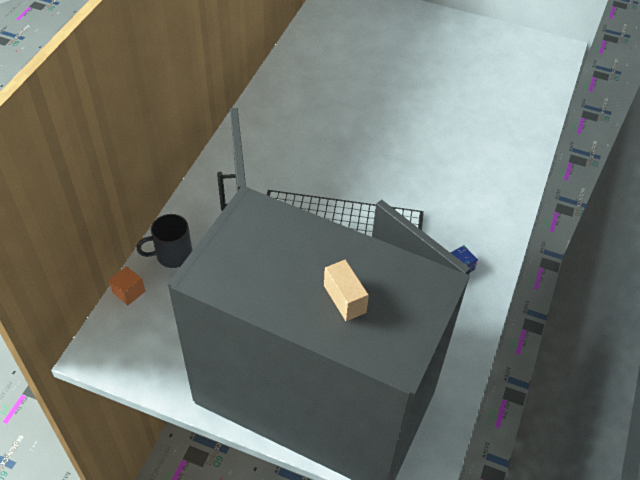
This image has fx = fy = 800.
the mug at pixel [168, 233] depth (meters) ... 1.71
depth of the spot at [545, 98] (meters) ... 2.06
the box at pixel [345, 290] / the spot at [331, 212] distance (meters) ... 0.65
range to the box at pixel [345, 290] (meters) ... 1.14
